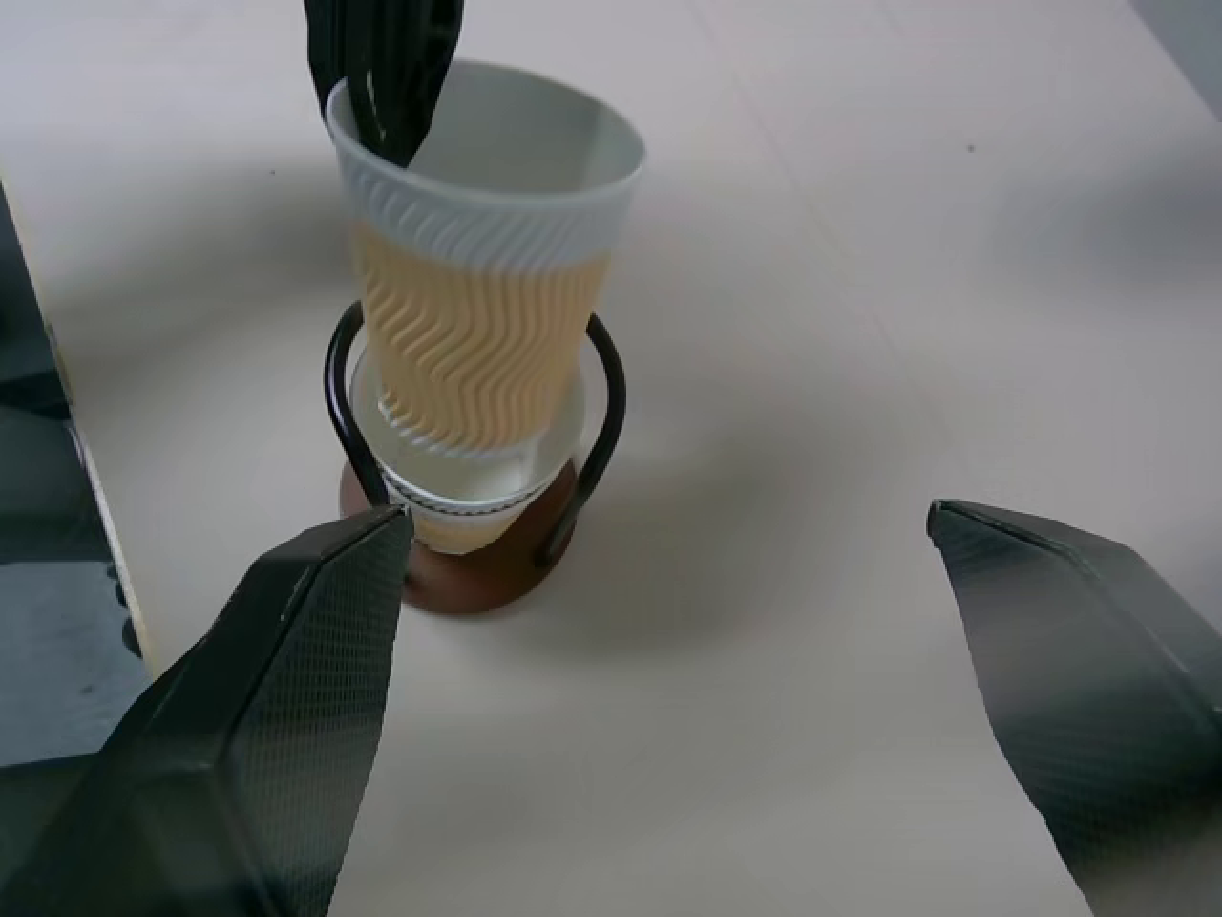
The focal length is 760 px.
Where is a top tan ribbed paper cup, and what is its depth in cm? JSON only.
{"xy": [485, 239], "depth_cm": 15.2}
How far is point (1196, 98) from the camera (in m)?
0.604
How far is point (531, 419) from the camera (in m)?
0.214
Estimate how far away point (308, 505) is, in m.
0.331
